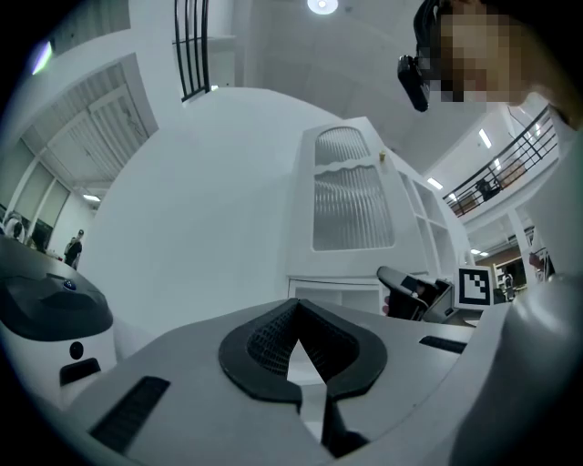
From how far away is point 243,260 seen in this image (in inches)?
20.88

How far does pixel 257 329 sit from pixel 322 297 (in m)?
0.525

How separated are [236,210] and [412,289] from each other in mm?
651

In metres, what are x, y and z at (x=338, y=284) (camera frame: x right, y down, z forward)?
(0.115, 0.135, 0.333)

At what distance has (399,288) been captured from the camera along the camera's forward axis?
0.576ft

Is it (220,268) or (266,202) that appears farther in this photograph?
(266,202)

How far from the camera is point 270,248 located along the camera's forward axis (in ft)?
1.876

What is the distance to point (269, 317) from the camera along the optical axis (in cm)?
7.7

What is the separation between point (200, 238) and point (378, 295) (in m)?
0.692

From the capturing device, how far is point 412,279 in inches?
6.50

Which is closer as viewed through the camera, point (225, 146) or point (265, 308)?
point (265, 308)

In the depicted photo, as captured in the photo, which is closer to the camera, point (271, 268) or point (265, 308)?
point (265, 308)

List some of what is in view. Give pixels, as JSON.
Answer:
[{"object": "door", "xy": [351, 201]}]

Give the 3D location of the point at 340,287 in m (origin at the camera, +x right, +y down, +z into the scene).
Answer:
(0.120, 0.143, 0.334)

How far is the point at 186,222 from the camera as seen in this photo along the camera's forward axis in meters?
0.533

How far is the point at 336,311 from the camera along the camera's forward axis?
82 mm

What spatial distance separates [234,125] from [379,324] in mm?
1301

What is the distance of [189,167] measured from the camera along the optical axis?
25.26 inches
